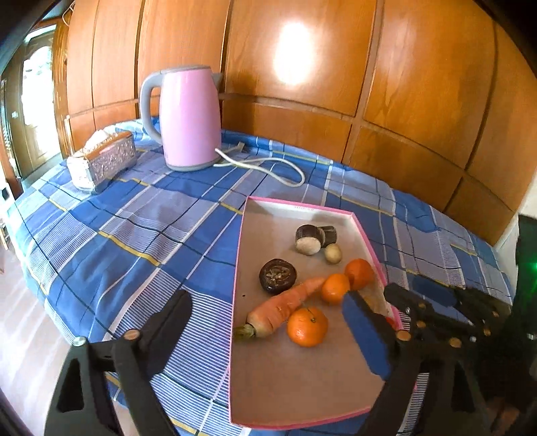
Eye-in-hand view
In camera coordinates, the tangerine seen at (308, 323) has a depth of 17.5 centimeters.
The width across the carrot works out to 2.6 centimeters.
The nearer to the camera, of the carrot and the silver tissue box, is the carrot.
As the crow flies, the pink electric kettle seen at (189, 137) to the silver tissue box seen at (96, 174) is 23.2 centimeters.
